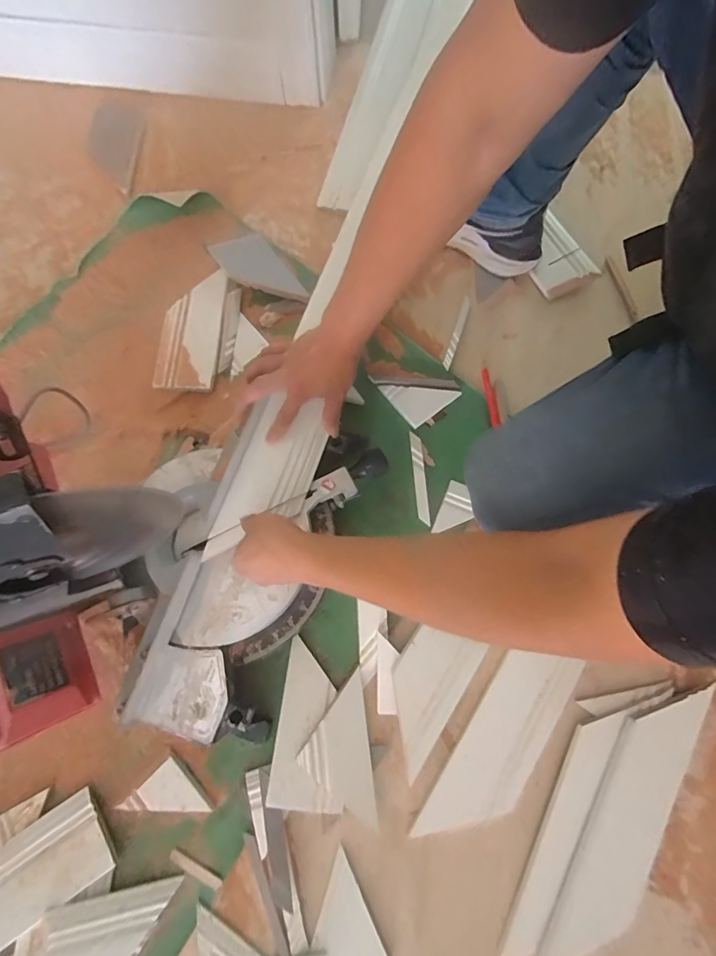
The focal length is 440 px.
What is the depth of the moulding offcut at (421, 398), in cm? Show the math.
Edges: (378, 390), (461, 390)
Real span: about 13.5 cm
Span in the image = 461 - 378 = 83 px
Distance from the camera = focal length * real span / span in the image = 440 * 13.5 / 83 = 71.6 cm
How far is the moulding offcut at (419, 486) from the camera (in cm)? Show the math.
Edges: (415, 433), (425, 525)
Real span: about 14.2 cm
Span in the image = sqrt((425 - 415)^2 + (525 - 433)^2) = 93 px
Distance from the camera = focal length * real span / span in the image = 440 * 14.2 / 93 = 67.2 cm
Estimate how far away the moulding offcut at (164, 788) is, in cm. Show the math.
Edges: (114, 808), (213, 808)
Real span: about 13.0 cm
Span in the image = 213 - 114 = 99 px
Distance from the camera = focal length * real span / span in the image = 440 * 13.0 / 99 = 57.8 cm
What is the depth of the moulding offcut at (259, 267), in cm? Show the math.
Edges: (224, 240), (306, 303)
Real span: about 17.9 cm
Span in the image = sqrt((306 - 224)^2 + (303 - 240)^2) = 103 px
Distance from the camera = focal length * real span / span in the image = 440 * 17.9 / 103 = 76.5 cm
